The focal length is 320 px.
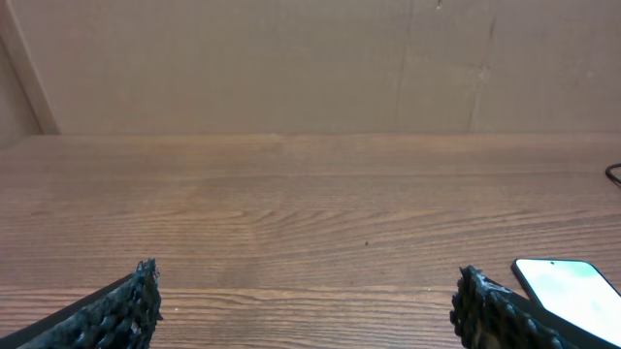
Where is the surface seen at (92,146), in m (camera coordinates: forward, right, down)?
(0.578, -0.405, -0.052)

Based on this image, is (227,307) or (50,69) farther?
(50,69)

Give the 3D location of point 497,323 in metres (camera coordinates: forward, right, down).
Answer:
(0.078, 0.046, 0.037)

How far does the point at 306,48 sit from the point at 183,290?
1.405ft

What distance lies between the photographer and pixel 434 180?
0.463 m

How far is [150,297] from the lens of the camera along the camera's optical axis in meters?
0.091

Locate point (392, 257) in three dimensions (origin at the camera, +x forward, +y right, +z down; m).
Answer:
(0.333, 0.086, 0.087)

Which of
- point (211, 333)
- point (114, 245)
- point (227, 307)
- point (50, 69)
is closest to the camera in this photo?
point (211, 333)

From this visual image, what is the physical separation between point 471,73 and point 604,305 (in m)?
0.422

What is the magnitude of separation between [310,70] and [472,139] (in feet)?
1.075

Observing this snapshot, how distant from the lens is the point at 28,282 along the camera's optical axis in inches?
12.09

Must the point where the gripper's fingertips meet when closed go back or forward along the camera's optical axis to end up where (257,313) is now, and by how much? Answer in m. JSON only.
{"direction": "forward", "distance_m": 0.181}

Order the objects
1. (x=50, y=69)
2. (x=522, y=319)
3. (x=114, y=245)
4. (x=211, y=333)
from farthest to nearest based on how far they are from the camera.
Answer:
(x=50, y=69) → (x=114, y=245) → (x=211, y=333) → (x=522, y=319)

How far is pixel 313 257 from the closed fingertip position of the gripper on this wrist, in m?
0.244

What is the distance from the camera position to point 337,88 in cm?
58.1

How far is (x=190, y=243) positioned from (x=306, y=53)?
14.68 inches

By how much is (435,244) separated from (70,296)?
37.0 centimetres

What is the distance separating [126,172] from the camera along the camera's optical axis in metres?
0.494

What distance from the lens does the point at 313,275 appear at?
31.2cm

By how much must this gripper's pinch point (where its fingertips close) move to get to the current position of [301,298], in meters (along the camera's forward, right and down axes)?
(0.194, -0.008, 0.080)

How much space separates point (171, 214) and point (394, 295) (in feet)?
0.930

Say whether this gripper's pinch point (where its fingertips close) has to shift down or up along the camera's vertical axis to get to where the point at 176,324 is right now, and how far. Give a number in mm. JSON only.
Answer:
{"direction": "down", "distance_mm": 94}

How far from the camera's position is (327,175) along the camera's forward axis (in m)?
0.480

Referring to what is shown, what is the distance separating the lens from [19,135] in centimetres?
60.8

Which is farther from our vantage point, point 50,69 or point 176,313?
point 50,69

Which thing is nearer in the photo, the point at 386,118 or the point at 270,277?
the point at 270,277

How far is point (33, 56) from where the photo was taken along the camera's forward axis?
556mm
